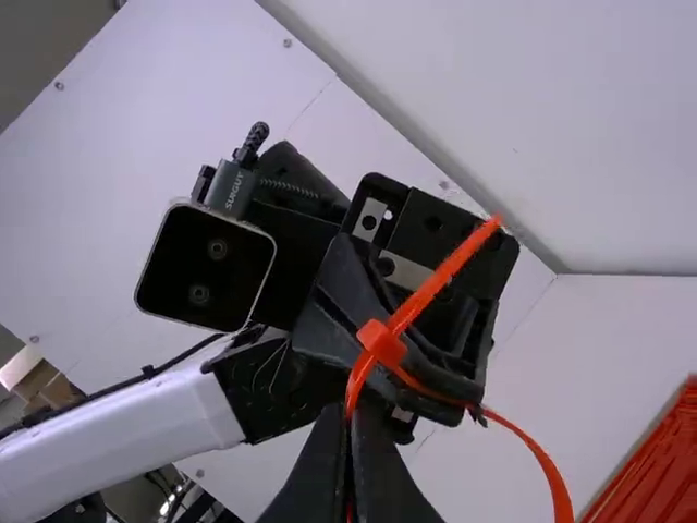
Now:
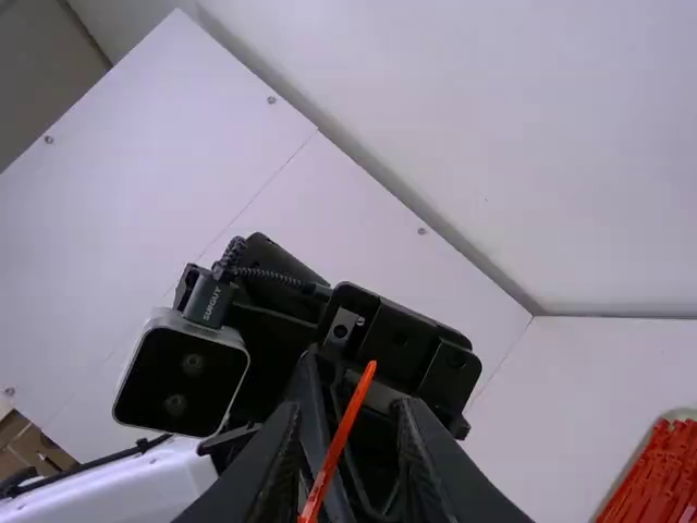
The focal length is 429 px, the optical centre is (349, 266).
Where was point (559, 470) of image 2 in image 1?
[578, 426]
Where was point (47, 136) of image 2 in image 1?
[57, 82]
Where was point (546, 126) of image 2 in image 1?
[587, 63]
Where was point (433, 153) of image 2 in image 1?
[459, 98]
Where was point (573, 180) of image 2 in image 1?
[612, 124]
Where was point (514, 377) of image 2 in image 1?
[534, 335]
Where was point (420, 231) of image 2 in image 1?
[442, 184]
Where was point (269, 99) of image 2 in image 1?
[285, 42]
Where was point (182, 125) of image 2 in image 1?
[194, 70]
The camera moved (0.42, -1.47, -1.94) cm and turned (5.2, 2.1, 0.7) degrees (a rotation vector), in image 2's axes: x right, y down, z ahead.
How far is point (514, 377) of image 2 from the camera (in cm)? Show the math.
Match in image 1: (534, 335)
Lens distortion: small
Corrected for the turn = (534, 335) rotated by (-5.2, -2.1, -0.7) degrees = (520, 372)
Parallax in x = 520 - 514 = 6 px, too small to triangulate
Depth by eye ≈ 80.9 cm
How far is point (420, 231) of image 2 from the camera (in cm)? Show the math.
Match in image 1: (442, 184)
Lens distortion: small
Corrected for the turn = (442, 184) rotated by (-5.2, -2.1, -0.7) degrees = (424, 223)
Parallax in y = 223 - 231 = -8 px, too small to triangulate
Depth by eye ≈ 90.4 cm
